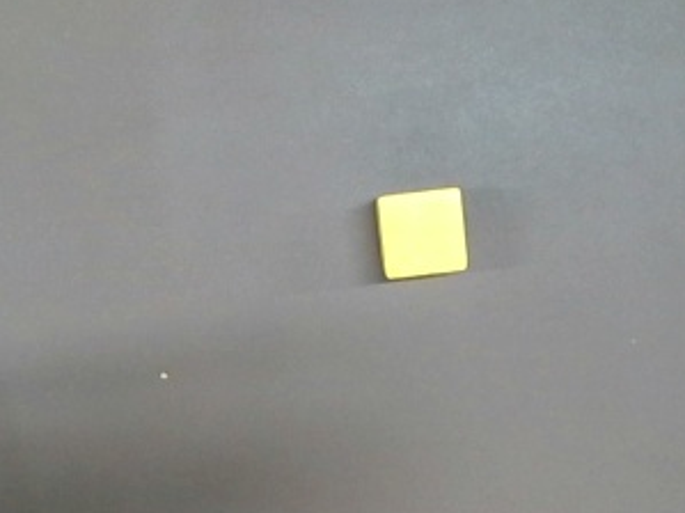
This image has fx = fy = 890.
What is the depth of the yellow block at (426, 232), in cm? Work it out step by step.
True size ≈ 4.9 cm
Edge pixels: (381, 238), (463, 228)
Apparent size = √((463 - 381)² + (238 - 228)²) = 83 px
Distance = focal length · true size / apparent size = 890 · 4.9 / 83 = 52.5 cm
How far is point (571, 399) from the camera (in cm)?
59.0
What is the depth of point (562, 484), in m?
0.600
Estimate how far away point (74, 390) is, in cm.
60.3
